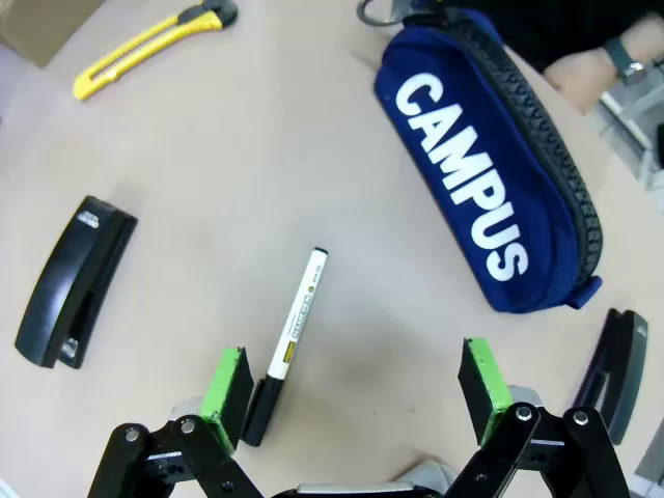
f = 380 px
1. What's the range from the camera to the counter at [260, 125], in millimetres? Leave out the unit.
256
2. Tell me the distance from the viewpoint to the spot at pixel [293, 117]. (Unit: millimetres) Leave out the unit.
260
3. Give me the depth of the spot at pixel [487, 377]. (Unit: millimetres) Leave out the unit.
112
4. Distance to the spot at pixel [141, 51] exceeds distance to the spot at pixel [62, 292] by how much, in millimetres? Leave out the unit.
57
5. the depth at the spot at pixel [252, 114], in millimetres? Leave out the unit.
256
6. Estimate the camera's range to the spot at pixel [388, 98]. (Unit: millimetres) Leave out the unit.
255
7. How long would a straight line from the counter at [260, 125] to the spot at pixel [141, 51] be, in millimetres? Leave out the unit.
123
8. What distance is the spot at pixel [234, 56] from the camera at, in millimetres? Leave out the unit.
260
